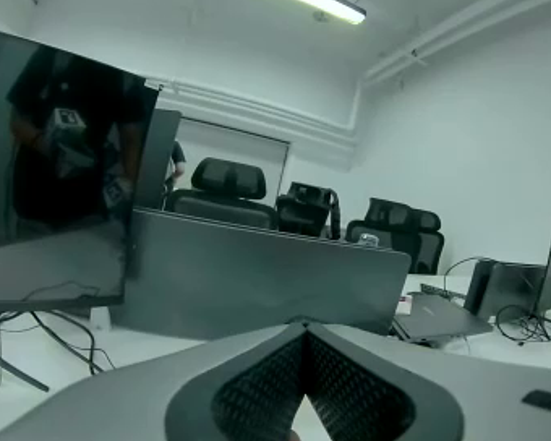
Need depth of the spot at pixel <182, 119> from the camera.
roughly 3.323 m

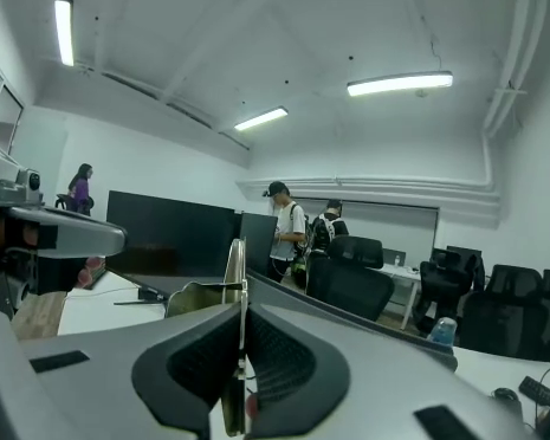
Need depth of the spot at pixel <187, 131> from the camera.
roughly 3.628 m

